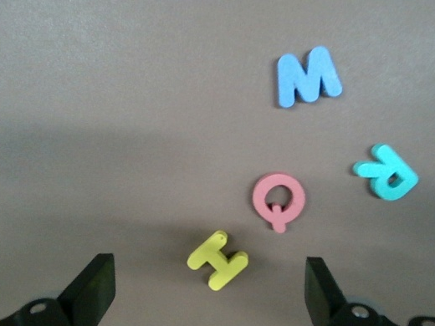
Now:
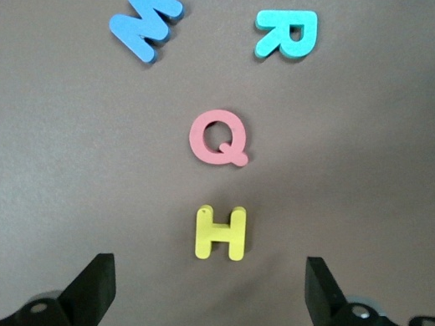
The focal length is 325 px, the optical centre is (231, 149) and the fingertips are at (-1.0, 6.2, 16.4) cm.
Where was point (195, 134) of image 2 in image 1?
[266, 183]
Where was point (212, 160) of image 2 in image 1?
[260, 209]
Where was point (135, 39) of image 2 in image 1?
[288, 84]
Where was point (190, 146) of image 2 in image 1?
[254, 187]
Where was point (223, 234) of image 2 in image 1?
[219, 264]
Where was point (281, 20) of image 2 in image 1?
[393, 163]
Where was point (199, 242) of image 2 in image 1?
[197, 254]
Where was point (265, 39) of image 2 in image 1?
[371, 166]
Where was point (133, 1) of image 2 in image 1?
[312, 58]
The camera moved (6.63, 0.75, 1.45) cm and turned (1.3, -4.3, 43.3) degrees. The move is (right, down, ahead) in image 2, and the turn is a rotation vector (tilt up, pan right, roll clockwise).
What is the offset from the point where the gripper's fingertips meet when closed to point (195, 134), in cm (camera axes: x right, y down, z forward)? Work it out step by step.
Same point in image 1: (266, 183)
Lens distortion: small
With the camera's turn undone = (266, 183) rotated by (-1.3, 4.3, -43.3) degrees = (305, 148)
Disparity in x = 305 - 195 = 110 px
Pixels from centre = 305 - 231 = 74 px
Depth = (focal length × move right - pixels from centre × move ahead) / disparity = (325 × 6.63 - 74 × 1.45) / 110 = (2154.75 - 107.3) / 110 = 2047.45 / 110 = 18.6 cm
Right of the camera = (x - centre x) × depth / focal length = (195 - 231) × 18.6 / 325 = -2.1 cm
Down from the camera = (y - centre y) × depth / focal length = (134 - 149) × 18.6 / 325 = -0.9 cm
From the fingertips = (right, down, depth) - fingertips = (-2.1, -0.9, 18.6) - (-1.0, 6.2, 16.4) = (-1.1, -7.1, 2.2) cm
Between the fingers? no
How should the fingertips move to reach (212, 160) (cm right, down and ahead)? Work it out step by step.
Same point in image 1: (260, 209)
Lens distortion: small
With the camera's turn undone = (260, 209) rotated by (-1.3, 4.3, -43.3) degrees = (319, 171)
Disparity in x = 319 - 212 = 107 px
Pixels from centre = 319 - 231 = 88 px
Depth = (focal length × move right - pixels from centre × move ahead) / disparity = (325 × 6.63 - 88 × 1.45) / 107 = (2154.75 - 127.6) / 107 = 2027.15 / 107 = 18.9 cm
Right of the camera = (x - centre x) × depth / focal length = (212 - 231) × 18.9 / 325 = -1.1 cm
Down from the camera = (y - centre y) × depth / focal length = (160 - 149) × 18.9 / 325 = 0.6 cm
From the fingertips = (right, down, depth) - fingertips = (-1.1, 0.6, 18.9) - (-1.0, 6.2, 16.4) = (-0.1, -5.6, 2.5) cm
Between the fingers? no
